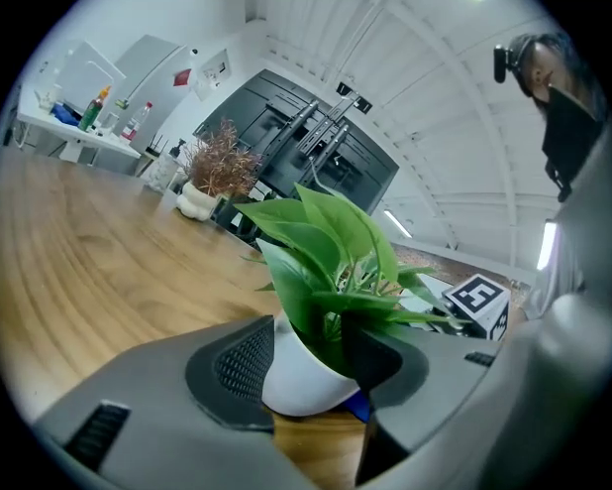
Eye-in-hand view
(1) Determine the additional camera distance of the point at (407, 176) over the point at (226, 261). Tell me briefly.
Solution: It's 190.7cm deeper.
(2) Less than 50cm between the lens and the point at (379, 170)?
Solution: no
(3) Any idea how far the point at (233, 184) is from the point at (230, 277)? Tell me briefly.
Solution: Just about 27.3cm.
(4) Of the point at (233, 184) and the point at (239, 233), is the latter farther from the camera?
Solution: yes
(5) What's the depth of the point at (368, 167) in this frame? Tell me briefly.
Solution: The depth is 86.9cm.
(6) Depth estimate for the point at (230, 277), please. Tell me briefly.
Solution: That's 26.1cm.
